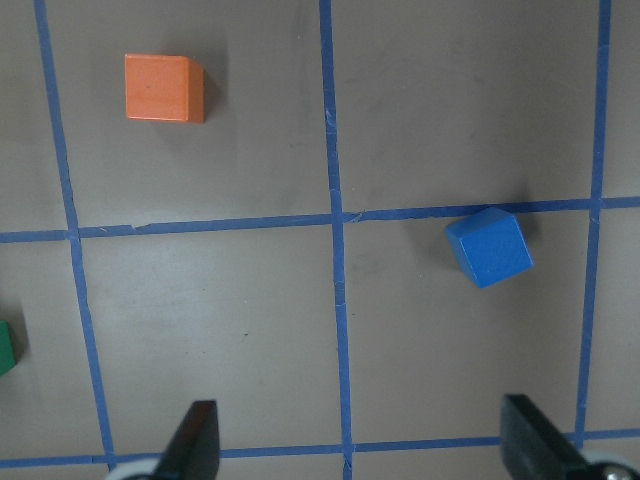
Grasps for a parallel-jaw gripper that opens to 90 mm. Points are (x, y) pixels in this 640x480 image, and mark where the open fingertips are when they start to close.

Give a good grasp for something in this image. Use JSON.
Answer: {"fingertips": [[446, 261], [522, 228]]}

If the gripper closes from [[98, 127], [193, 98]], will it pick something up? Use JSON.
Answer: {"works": false, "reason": "finger_hits_object"}

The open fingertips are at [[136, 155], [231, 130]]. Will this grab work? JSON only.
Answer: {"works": false, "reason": "slips"}

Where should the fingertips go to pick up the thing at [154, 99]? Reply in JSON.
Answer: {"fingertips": [[121, 98], [220, 78]]}

